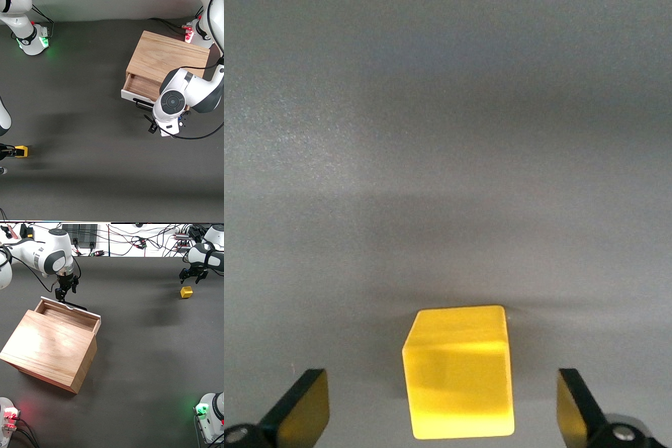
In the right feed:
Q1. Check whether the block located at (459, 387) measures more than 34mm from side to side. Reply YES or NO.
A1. YES

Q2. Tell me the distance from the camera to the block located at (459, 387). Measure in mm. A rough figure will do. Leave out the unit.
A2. 183

